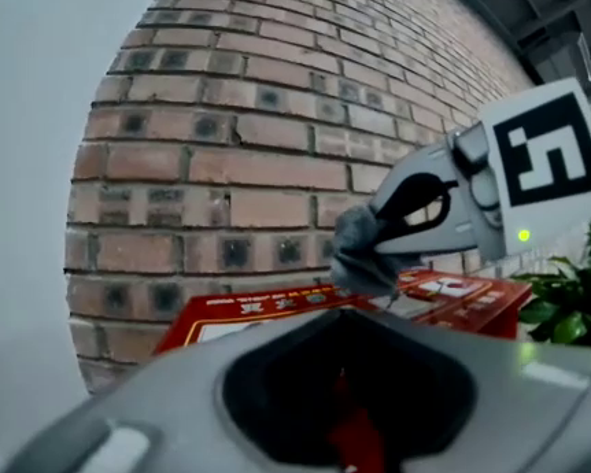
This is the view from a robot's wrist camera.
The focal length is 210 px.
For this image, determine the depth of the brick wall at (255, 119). 282 millimetres
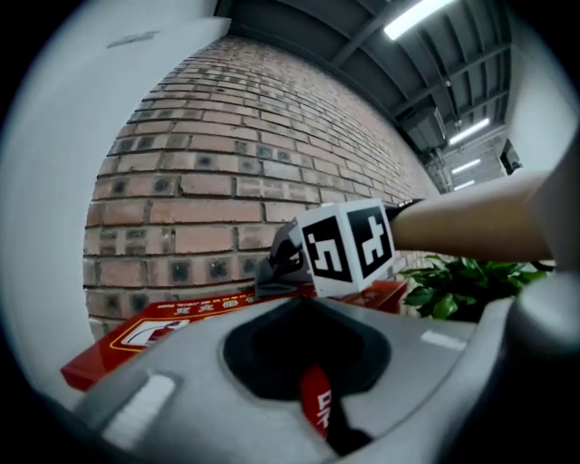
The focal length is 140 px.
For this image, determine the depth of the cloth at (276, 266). 224 millimetres
